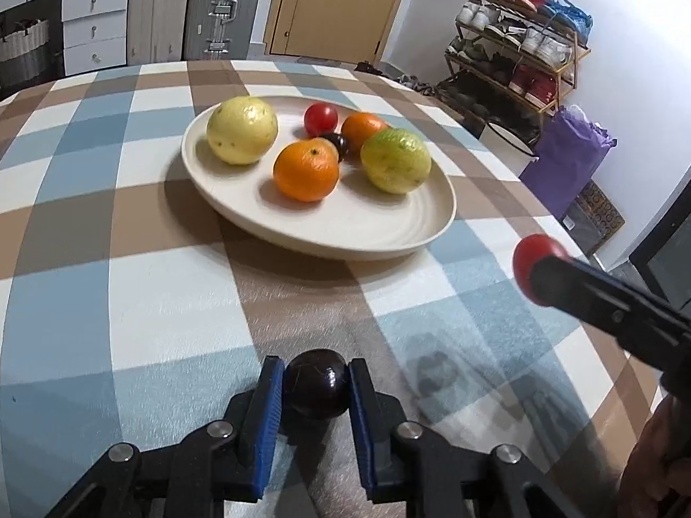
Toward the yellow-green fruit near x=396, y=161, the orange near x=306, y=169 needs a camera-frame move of 5.6 cm right, 1.5 cm up and 2.1 cm forward.
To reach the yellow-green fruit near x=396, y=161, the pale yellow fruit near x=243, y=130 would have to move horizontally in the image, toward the right.
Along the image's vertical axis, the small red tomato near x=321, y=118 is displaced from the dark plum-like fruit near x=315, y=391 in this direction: up.
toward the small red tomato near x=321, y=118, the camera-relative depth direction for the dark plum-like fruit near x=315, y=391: farther
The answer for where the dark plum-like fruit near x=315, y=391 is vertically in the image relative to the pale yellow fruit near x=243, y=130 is down.
